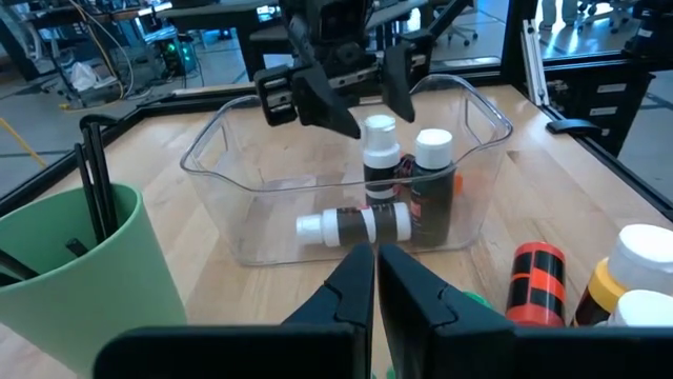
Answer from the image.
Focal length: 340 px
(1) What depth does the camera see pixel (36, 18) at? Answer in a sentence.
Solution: Pixel (36, 18) appears at a camera distance of 357 cm.
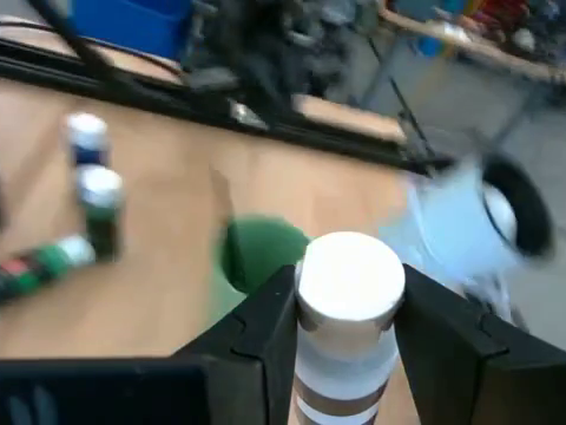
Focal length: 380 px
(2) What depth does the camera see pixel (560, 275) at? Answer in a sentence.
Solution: Pixel (560, 275) appears at a camera distance of 199 cm.
